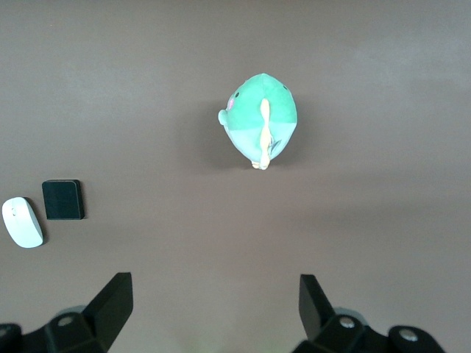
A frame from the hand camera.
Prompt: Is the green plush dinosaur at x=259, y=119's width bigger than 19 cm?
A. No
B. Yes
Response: A

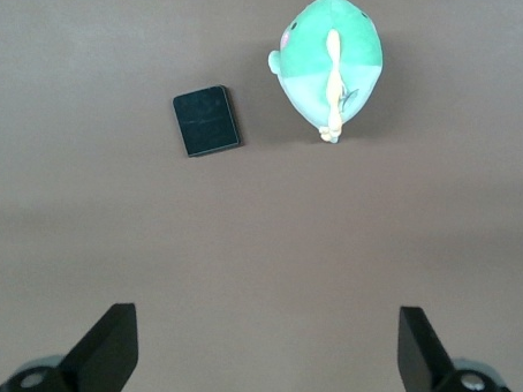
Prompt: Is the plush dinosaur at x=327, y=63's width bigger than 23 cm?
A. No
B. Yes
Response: A

